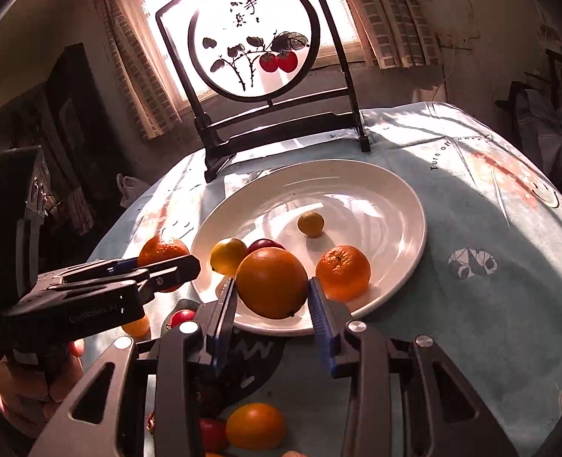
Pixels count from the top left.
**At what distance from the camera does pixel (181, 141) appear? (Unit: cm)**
approx. 122.0 centimeters

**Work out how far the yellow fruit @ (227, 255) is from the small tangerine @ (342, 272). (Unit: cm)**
approx. 11.3 centimeters

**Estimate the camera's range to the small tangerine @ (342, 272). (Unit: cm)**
approx. 16.6 centimeters

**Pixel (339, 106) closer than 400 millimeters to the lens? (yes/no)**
no

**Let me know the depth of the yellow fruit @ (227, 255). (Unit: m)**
approx. 0.221 meters

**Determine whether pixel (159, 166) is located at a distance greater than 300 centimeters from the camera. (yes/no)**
no

